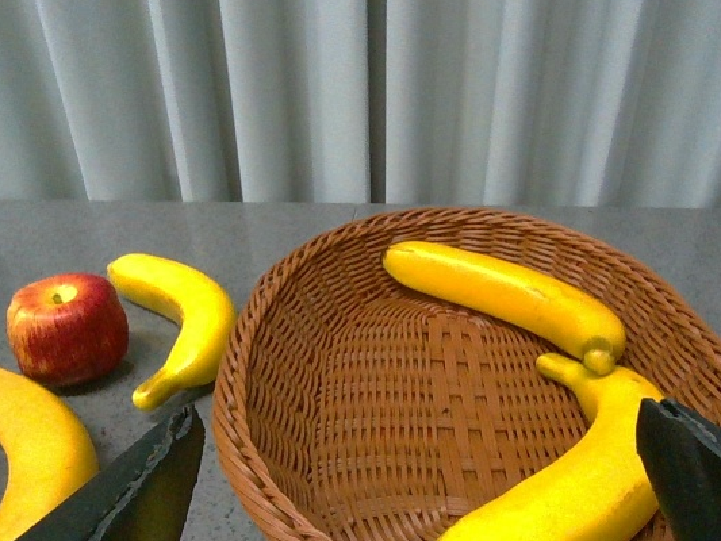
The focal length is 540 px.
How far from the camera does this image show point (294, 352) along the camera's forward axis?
32.4 cm

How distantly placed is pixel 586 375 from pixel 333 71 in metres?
0.407

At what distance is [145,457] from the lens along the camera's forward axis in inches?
3.12

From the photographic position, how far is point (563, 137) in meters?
0.606

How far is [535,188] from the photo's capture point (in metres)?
0.636

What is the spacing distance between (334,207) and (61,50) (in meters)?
0.321

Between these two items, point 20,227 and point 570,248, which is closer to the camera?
point 570,248

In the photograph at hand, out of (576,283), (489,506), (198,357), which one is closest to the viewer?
(489,506)

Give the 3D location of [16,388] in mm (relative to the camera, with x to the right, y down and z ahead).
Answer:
(-191, 66, 294)

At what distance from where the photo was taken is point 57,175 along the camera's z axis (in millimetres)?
660

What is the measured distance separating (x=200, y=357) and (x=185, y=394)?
35 millimetres

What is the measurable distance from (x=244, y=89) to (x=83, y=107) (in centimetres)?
17.7

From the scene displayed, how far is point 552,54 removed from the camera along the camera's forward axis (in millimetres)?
562

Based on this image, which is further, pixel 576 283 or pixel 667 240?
pixel 667 240

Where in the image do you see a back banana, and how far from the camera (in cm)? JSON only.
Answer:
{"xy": [502, 295], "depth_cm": 36.2}

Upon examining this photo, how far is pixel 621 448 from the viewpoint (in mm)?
231

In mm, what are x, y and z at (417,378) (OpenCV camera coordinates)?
(35, 67, 332)

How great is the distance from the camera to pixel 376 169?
635 mm
